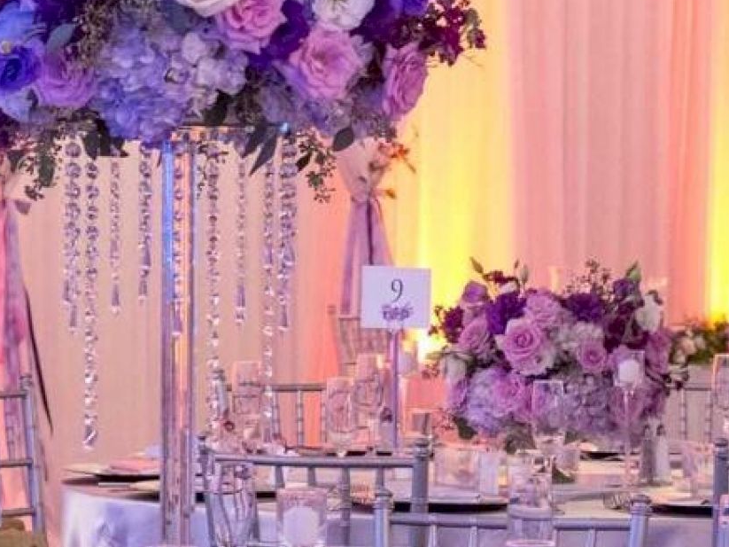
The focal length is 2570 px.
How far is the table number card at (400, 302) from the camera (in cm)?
534.8
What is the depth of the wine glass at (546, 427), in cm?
532.8
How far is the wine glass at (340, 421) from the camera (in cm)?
586.3
